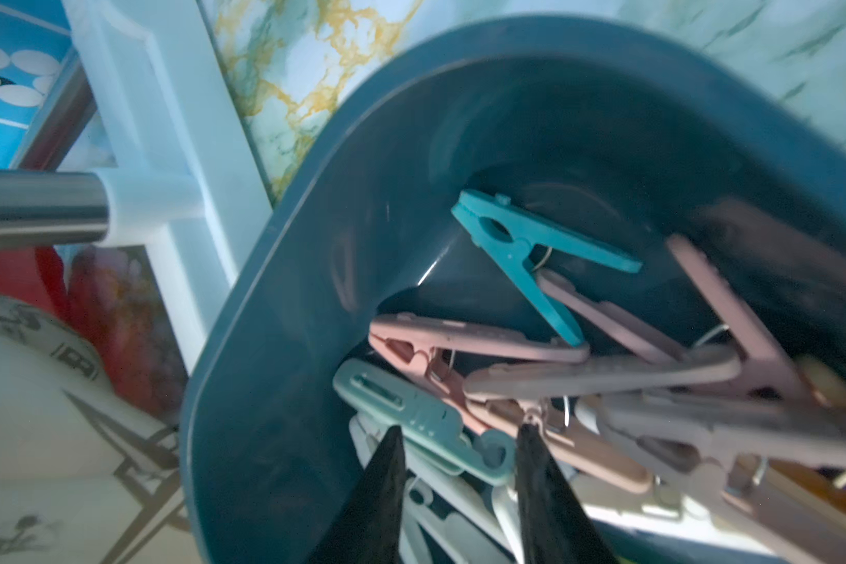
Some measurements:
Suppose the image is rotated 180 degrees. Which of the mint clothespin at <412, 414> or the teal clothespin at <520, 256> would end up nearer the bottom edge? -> the teal clothespin
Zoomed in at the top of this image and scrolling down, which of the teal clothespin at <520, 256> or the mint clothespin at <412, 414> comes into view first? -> the teal clothespin
